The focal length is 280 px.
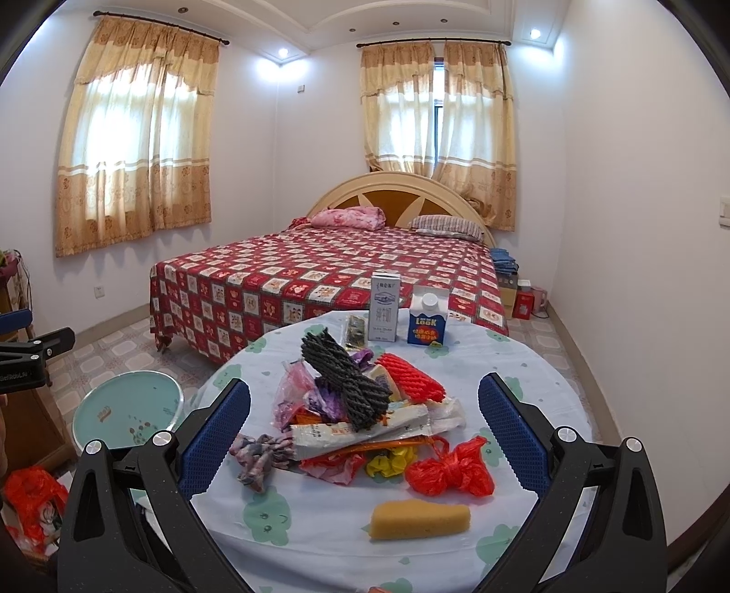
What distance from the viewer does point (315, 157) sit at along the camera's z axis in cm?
285.5

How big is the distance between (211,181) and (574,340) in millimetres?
3417

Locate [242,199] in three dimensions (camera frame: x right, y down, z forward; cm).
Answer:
(-129.2, -109.3, 275.4)

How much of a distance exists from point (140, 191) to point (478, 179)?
2.928 meters

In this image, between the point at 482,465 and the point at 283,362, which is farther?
the point at 283,362

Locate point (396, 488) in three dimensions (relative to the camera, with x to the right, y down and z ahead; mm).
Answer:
(37, 198, 246)

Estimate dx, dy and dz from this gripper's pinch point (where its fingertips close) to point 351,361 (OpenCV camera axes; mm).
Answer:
(-11, 31, 171)

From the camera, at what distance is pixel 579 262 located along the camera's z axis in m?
1.654

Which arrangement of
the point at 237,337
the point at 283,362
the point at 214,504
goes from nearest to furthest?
1. the point at 214,504
2. the point at 283,362
3. the point at 237,337

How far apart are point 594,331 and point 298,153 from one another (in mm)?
3303

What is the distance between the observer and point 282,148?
2.961m

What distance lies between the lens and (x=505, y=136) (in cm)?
205.0

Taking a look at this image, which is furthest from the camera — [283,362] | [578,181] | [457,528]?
[578,181]

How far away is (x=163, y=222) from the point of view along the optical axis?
183.6 cm

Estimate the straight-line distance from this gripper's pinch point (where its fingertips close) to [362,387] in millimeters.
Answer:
149

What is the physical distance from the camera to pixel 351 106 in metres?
2.530

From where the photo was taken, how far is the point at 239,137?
2464mm

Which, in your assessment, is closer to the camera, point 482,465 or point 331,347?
point 482,465

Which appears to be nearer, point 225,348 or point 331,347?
point 331,347

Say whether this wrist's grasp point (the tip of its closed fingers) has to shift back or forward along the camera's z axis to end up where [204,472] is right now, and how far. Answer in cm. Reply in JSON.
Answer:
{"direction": "back", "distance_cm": 6.4}

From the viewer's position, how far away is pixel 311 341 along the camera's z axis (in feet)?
1.011

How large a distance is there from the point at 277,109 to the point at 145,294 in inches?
103.91

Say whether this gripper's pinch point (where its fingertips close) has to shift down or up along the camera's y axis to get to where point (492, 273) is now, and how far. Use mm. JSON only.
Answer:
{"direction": "up", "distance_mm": 176}

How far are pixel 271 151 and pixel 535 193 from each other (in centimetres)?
293.1

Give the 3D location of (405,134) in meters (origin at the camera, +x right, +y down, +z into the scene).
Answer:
(0.440, -1.643, 2.446)

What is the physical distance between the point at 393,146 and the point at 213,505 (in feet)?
9.770

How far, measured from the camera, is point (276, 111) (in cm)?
283.4
